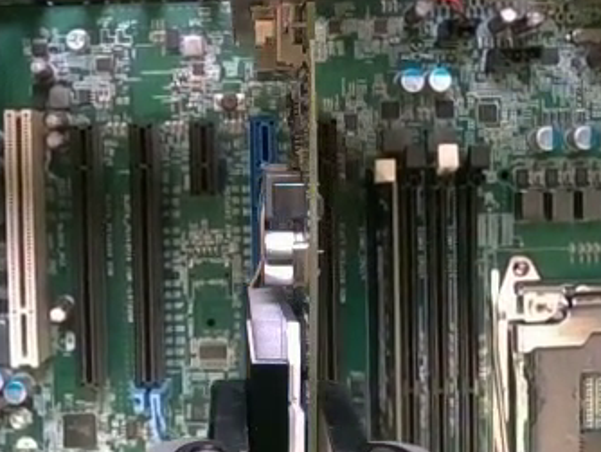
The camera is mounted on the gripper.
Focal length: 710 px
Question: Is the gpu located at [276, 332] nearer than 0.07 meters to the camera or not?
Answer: No

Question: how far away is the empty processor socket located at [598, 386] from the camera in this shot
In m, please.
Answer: Roughly 0.258 meters

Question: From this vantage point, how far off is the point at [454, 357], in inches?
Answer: Roughly 10.0 inches

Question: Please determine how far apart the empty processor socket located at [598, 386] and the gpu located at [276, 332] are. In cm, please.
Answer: Roughly 15.0 centimeters

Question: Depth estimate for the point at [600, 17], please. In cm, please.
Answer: Roughly 24.9 centimeters

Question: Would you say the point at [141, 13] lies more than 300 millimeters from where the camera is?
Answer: No

